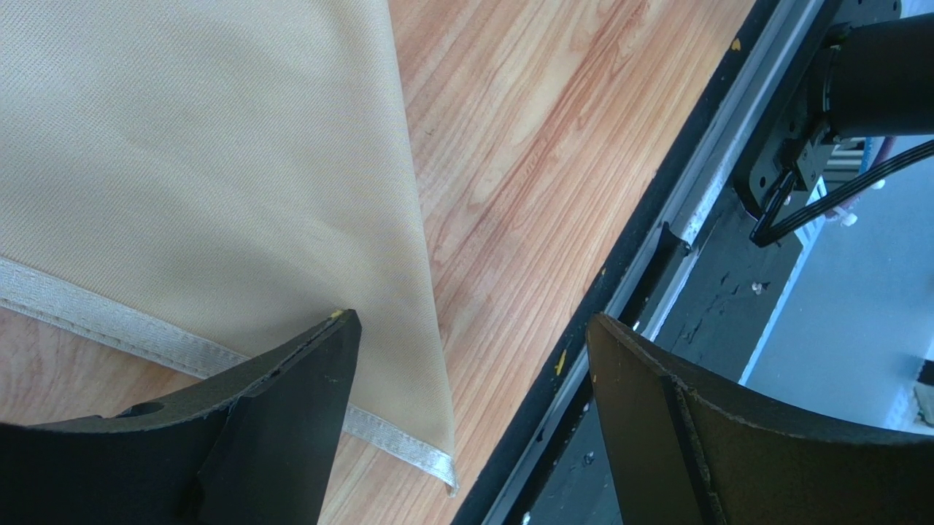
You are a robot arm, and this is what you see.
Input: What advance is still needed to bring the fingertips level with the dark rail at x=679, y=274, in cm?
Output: About 7.8 centimeters along the axis.
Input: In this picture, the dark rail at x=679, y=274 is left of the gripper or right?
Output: Right, judging by the image.
